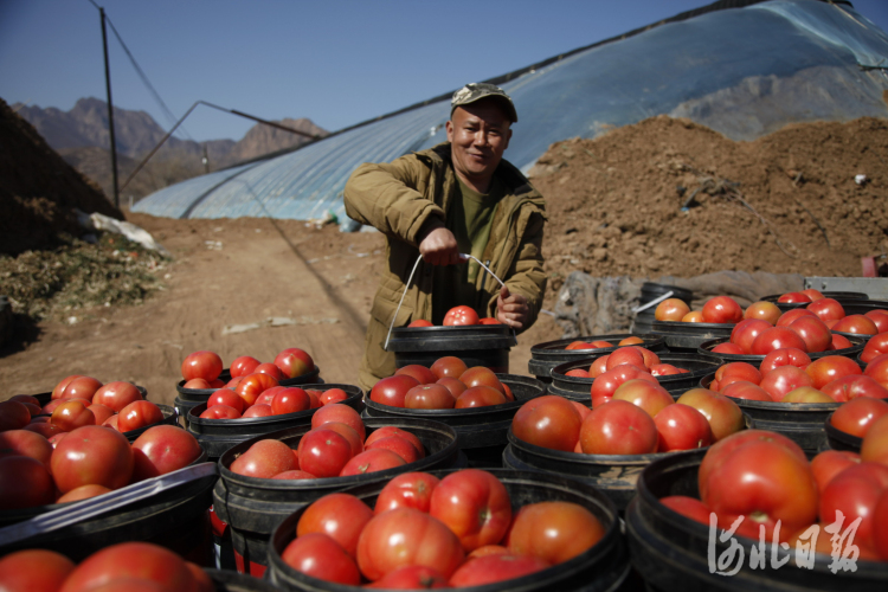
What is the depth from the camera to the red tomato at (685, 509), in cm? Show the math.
Edge pixels: (660, 499), (709, 520)
Actual size parallel to the image plane ≈ 13.6 cm
Apparent size = √((709 − 660)² + (520 − 499)²) = 53 px
Focal length ≈ 520 px
Distance from the camera = focal length × actual size / apparent size = 520 × 13.6 / 53 = 133.4 cm
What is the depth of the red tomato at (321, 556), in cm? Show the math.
Edge pixels: (283, 552), (360, 581)
Actual size parallel to the image plane ≈ 20.2 cm
Apparent size = √((360 − 283)² + (581 − 552)²) = 82 px
Distance from the camera = focal length × actual size / apparent size = 520 × 20.2 / 82 = 128.1 cm
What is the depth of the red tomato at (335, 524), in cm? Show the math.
Edge pixels: (306, 509), (362, 529)
Actual size parallel to the image plane ≈ 16.3 cm
Apparent size = √((362 − 306)² + (529 − 509)²) = 59 px
Distance from the camera = focal length × actual size / apparent size = 520 × 16.3 / 59 = 143.7 cm
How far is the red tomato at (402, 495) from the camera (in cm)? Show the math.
Edge pixels: (374, 513), (439, 480)
Actual size parallel to the image plane ≈ 20.9 cm
Apparent size = √((439 − 374)² + (513 − 480)²) = 73 px
Distance from the camera = focal length × actual size / apparent size = 520 × 20.9 / 73 = 148.9 cm
